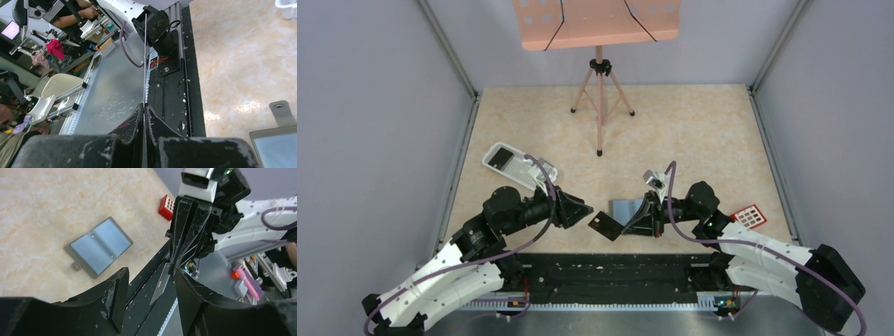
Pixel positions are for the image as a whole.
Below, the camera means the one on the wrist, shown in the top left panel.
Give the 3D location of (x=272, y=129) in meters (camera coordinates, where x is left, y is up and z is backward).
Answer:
(-0.187, -0.067, -0.227)

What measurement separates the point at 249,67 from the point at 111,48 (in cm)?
66.2

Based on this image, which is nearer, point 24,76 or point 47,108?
point 47,108

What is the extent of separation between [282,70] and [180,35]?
317mm

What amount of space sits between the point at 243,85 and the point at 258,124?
0.266 ft

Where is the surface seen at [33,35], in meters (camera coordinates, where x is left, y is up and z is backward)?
(1.961, 0.858, -2.555)

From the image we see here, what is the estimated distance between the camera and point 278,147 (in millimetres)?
207

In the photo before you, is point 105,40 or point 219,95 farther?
point 105,40

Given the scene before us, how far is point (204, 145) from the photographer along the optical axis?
3.2 cm

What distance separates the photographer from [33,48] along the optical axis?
2907mm

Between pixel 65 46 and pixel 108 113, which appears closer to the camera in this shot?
pixel 108 113

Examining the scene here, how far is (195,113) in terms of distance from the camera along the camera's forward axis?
1.070 ft

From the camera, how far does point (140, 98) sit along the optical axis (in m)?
0.453

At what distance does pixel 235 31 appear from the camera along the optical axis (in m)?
0.378

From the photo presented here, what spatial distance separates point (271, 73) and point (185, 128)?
18.7cm

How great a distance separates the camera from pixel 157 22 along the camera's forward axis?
0.383m

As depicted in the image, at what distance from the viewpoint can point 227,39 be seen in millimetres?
378

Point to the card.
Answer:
(145, 59)
